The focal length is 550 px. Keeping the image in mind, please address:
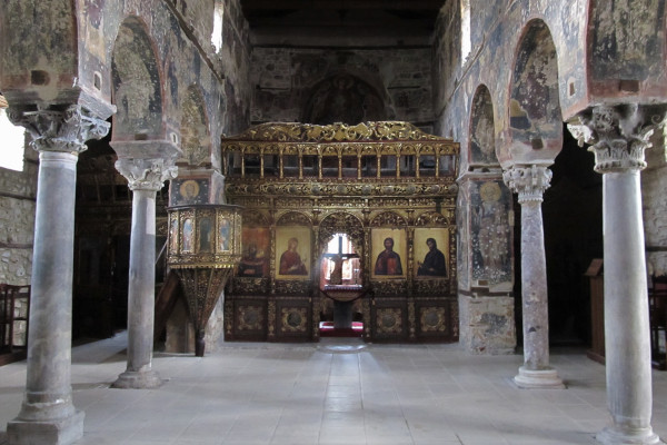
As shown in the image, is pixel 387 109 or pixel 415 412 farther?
pixel 387 109

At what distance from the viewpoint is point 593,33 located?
583 cm

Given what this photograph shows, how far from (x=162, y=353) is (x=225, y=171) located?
4237mm

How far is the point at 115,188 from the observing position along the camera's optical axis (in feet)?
45.9

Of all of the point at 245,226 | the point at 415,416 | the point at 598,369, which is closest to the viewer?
the point at 415,416

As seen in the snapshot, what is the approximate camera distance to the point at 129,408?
6902mm

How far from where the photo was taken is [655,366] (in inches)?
370

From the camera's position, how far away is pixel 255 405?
718cm

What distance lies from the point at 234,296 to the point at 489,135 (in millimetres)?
6769

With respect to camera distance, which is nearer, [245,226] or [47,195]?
[47,195]

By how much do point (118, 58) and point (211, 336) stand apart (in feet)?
19.3

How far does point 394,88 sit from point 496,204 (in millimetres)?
6598

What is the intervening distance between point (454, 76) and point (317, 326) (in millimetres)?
6758

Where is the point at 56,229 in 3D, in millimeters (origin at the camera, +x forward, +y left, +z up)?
(5660, 2875, -75)

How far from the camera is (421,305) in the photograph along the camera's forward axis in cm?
1276

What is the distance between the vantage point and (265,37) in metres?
16.8

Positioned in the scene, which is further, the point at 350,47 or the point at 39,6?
the point at 350,47

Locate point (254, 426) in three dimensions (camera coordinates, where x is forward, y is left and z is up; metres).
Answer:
(6.22, 0.91, -2.32)

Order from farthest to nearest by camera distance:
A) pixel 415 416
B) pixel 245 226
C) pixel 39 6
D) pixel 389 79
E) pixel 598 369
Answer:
pixel 389 79 → pixel 245 226 → pixel 598 369 → pixel 415 416 → pixel 39 6

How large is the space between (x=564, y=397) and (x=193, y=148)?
27.3ft

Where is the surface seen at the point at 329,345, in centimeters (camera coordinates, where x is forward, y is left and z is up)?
(1230, 9, -277)

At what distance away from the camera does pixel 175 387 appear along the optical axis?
8125 mm

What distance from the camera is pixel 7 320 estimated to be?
9852mm
